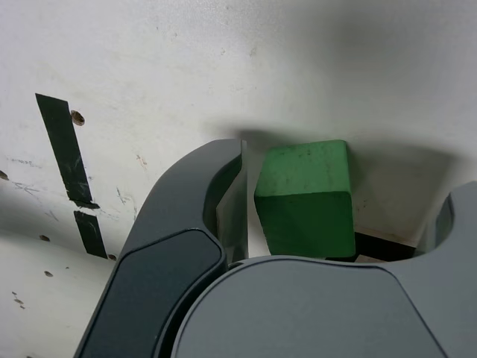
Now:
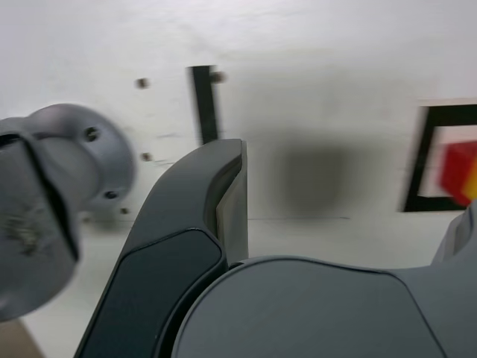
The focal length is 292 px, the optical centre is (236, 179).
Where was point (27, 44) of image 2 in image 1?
out of view
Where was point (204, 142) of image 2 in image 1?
[71, 183]
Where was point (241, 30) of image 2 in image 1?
[108, 70]
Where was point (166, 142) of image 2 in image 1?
[24, 168]
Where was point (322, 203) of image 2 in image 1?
hidden
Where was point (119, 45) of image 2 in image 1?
out of view
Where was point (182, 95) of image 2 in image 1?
[36, 125]
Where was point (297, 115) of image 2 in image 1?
hidden
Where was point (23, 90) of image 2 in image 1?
out of view
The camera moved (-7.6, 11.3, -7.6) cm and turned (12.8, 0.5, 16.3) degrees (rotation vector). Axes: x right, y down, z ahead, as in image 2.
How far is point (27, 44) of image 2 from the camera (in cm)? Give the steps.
Same point in image 1: out of view, so can't triangulate
Depth ≈ 23.3 cm
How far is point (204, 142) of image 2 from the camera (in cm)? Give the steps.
Same point in image 1: (71, 183)
Lens distortion: small
Corrected for the turn = (71, 183) rotated by (-12.8, -0.5, -16.3) degrees = (77, 299)
Disparity in y = 299 - 142 = 157 px
Pixels from centre = 299 - 179 = 120 px
Depth = (focal length × move down - pixels from centre × move ahead) / disparity = (292 × 11.3 - 120 × (-7.6)) / 157 = (3299.6 - (-912)) / 157 = 4211.6 / 157 = 26.8 cm
